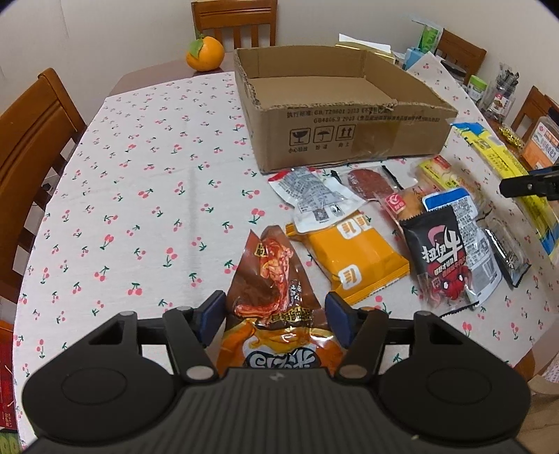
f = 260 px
- I'm trying to figure out if the brown-orange snack pouch at column 276, row 279 or the spot at column 378, row 24 is closer to the camera. Which? Return JSON.
- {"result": "brown-orange snack pouch at column 276, row 279"}
- Of the spot at column 140, row 228 and the spot at column 371, row 161, is the latter farther from the camera? Return JSON.
- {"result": true}
- depth from camera for the spot at column 130, row 141
I need it in mm. Return JSON.
- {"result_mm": 302}
- How much distance separates the camera from the spot at column 457, row 299, in mm? Return JSON.
- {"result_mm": 178}
